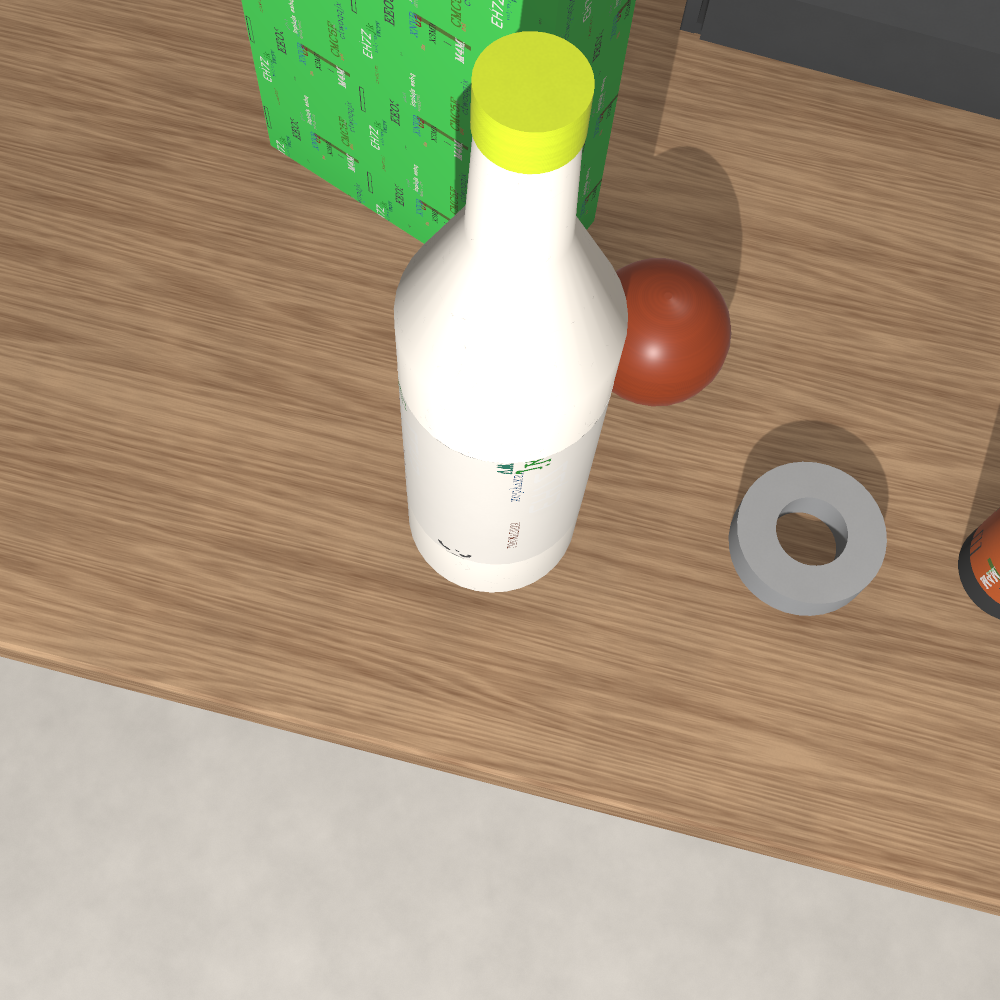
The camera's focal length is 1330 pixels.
(1) If I drew a straight line from the spot at (446, 191) to the ball located at (670, 332), how long would it be (cm)?
Solution: Approximately 12.1 centimeters
(2) depth of the ball located at (670, 332)
Give it in cm.
Solution: Approximately 56.9 centimeters
(3) Depth-wise, the spot at (527, 494) or the spot at (533, 941): which comes first?
Solution: The spot at (527, 494)
